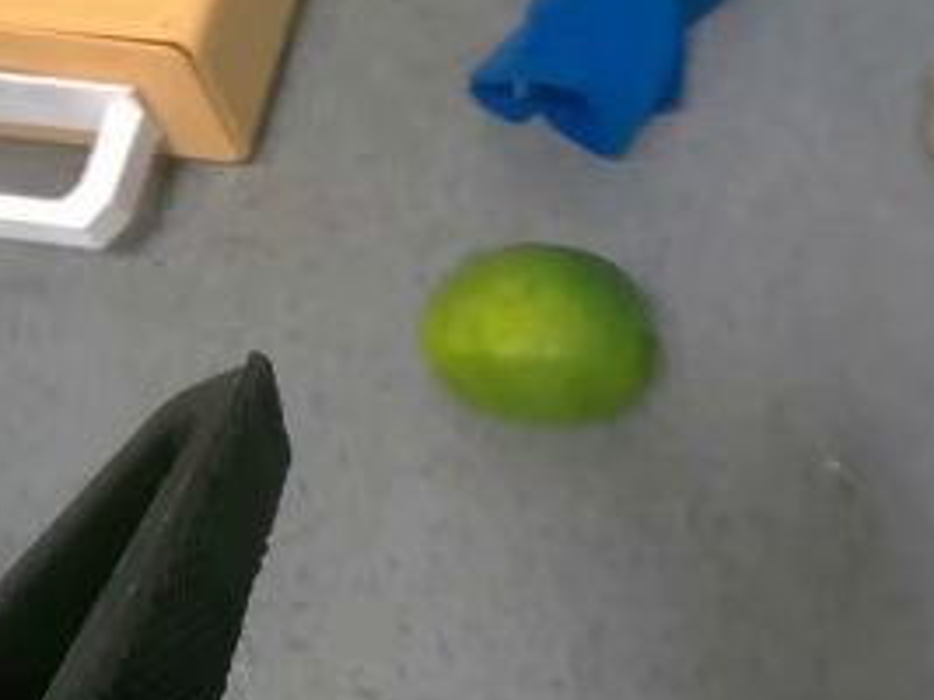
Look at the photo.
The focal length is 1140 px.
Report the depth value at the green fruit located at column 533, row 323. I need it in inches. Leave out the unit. 15.2
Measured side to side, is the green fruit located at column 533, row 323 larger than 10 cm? No
